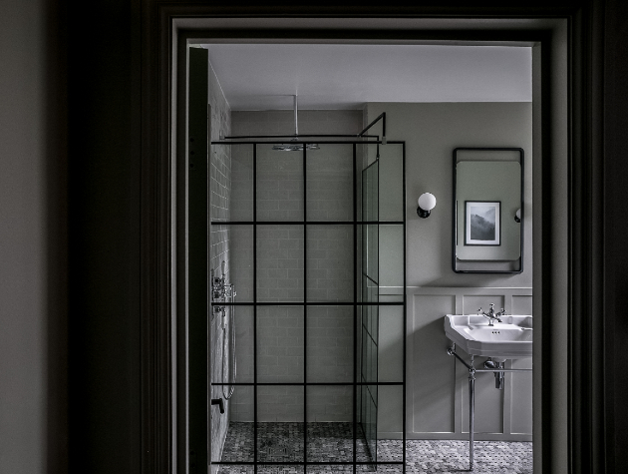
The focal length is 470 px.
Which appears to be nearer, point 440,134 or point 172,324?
point 172,324

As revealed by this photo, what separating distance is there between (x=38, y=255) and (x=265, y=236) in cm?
140

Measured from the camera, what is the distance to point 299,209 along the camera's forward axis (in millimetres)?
2303

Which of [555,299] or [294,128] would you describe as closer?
[555,299]

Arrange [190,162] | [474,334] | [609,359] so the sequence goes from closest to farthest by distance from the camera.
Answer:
[609,359]
[190,162]
[474,334]

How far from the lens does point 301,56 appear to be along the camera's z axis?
241cm

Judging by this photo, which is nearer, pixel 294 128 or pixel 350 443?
pixel 350 443

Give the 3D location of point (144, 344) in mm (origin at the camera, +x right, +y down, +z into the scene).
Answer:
(-365, 231, 1001)

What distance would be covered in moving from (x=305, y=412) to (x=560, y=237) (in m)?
1.62

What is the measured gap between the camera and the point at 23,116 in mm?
842

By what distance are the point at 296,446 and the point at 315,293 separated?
2.53 feet

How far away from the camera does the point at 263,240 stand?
2.26 m

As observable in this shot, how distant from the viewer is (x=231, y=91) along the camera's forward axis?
3.01m

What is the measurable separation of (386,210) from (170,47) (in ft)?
5.57

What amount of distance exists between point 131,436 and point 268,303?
128cm

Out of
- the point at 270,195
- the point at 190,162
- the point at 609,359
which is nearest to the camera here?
the point at 609,359

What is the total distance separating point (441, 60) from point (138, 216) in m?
2.04

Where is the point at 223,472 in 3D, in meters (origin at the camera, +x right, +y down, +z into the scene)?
(-0.48, 1.24, 2.46)

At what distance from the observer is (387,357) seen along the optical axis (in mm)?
2496

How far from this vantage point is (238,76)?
2.73 m

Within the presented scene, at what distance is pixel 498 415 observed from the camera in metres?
3.29

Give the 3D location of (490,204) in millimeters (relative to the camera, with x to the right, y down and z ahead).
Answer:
(1244, -231, 3277)

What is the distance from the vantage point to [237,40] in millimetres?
1096
